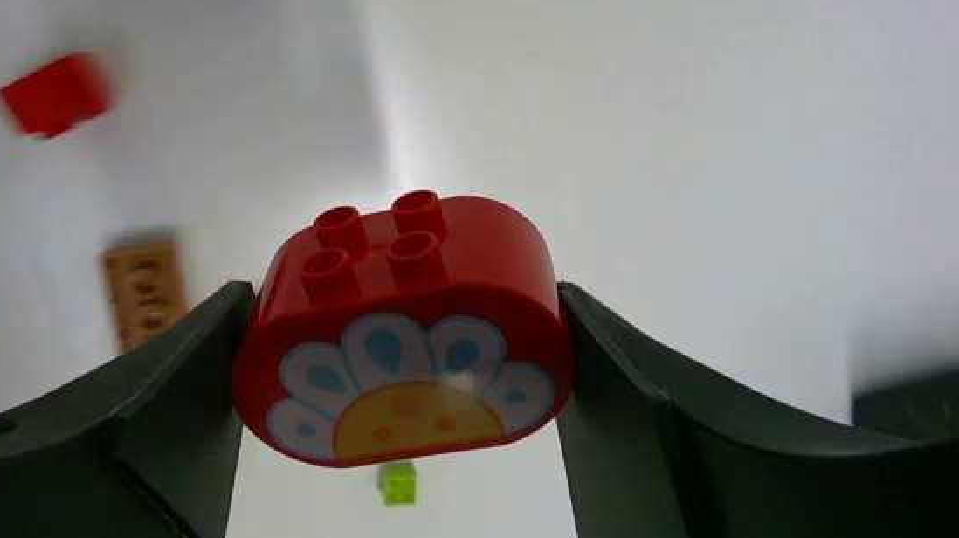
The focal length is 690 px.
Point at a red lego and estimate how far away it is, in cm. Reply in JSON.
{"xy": [406, 336], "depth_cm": 11.5}
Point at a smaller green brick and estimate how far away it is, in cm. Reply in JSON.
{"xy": [393, 475], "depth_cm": 33.1}
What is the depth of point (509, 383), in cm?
12.0
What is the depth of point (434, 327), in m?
0.12
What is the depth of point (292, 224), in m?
0.31
